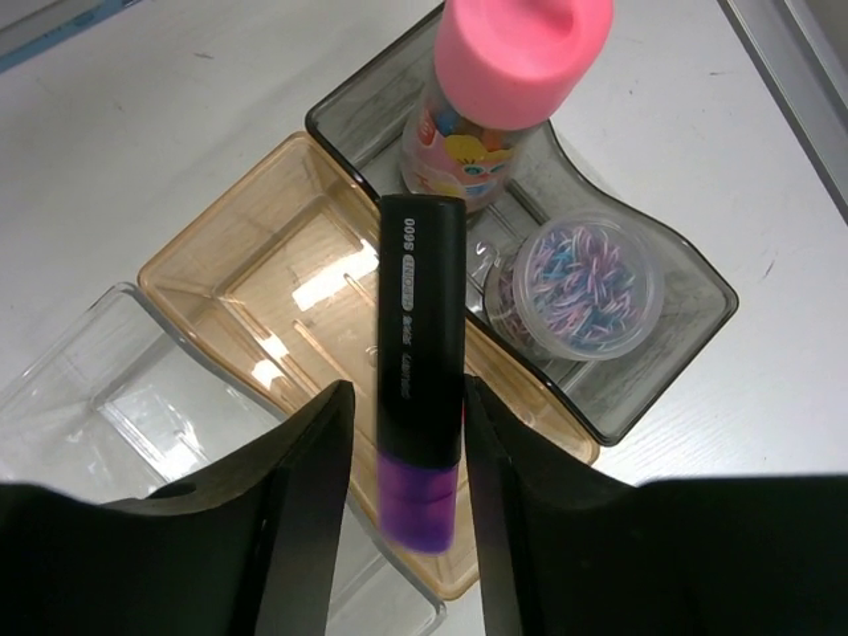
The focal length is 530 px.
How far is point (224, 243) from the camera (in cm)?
20.7
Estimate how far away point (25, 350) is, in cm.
23.4
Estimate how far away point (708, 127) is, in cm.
26.8
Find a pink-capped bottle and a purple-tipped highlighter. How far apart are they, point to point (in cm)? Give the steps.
Pink-capped bottle: at (510, 53), depth ≈ 12.7 cm
Purple-tipped highlighter: at (422, 331), depth ≈ 13.0 cm
Gap across the image ≈ 7.1 cm
Depth gap = 13.0 − 12.7 = 0.3 cm
Distance = √(gap across the image² + depth gap²) = √(7.1² + 0.3²) = 7.1 cm
